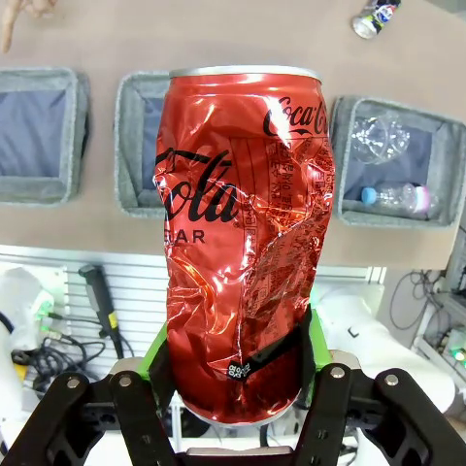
What's the crushed red aluminium cola can's width? Round it. Close to 5 cm.
How far does the crushed red aluminium cola can lie from the point of view of this shot? Round it. Looks like 9 cm.
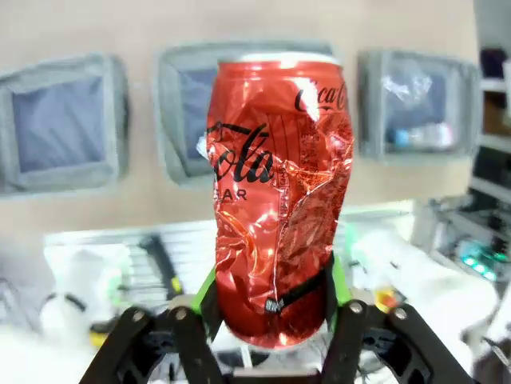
How far does the crushed red aluminium cola can lie from the point of view of this shot? Round it. Looks like 9 cm.
